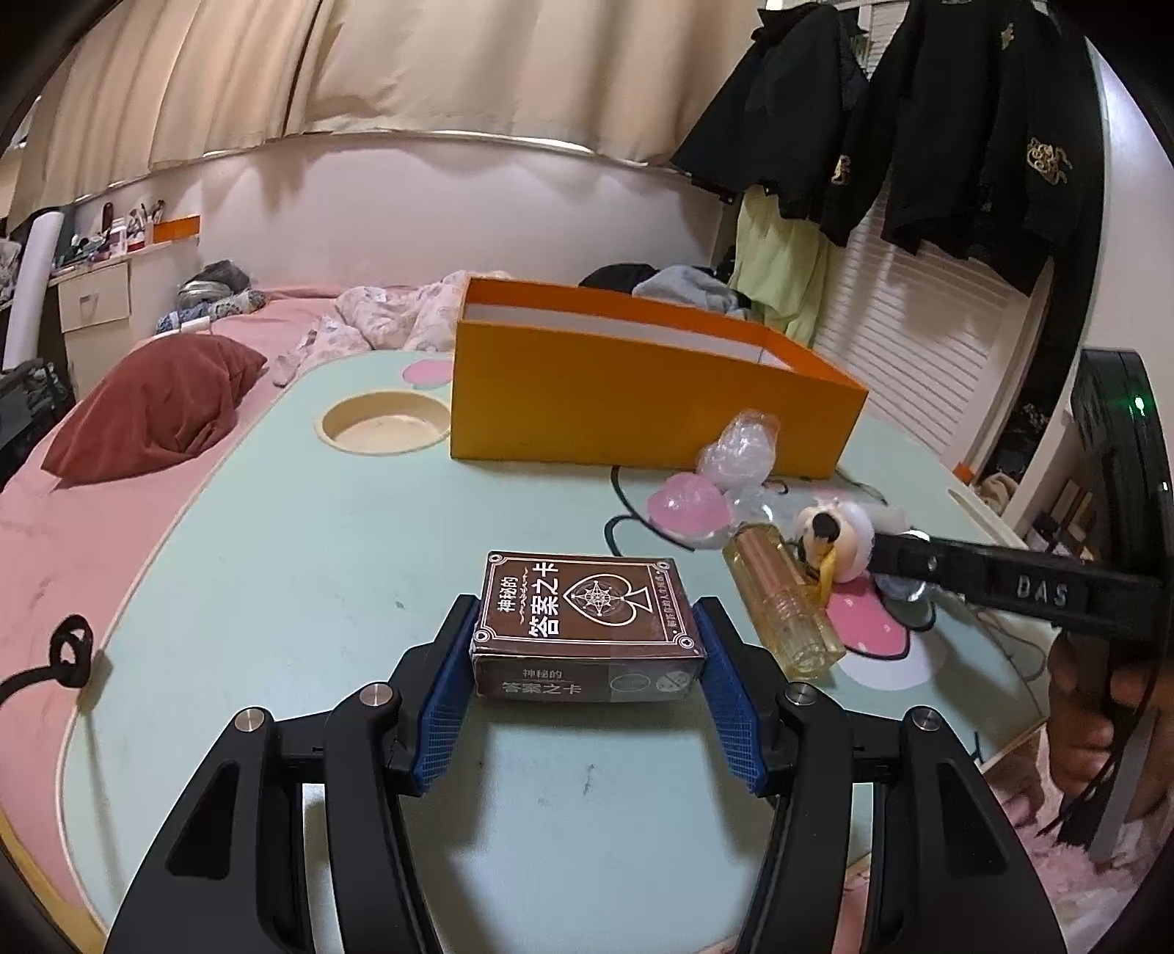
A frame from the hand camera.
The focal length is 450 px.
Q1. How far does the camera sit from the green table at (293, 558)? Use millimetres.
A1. Its depth is about 137 mm.

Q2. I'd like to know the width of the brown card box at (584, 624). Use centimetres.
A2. Best guess: 5.4 cm.

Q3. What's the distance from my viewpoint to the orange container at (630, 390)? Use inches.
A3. Close to 8.1 in.

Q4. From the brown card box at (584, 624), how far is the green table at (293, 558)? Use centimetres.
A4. About 10.9 cm.

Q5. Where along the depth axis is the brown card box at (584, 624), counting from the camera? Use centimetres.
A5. Estimated at 10.6 cm.

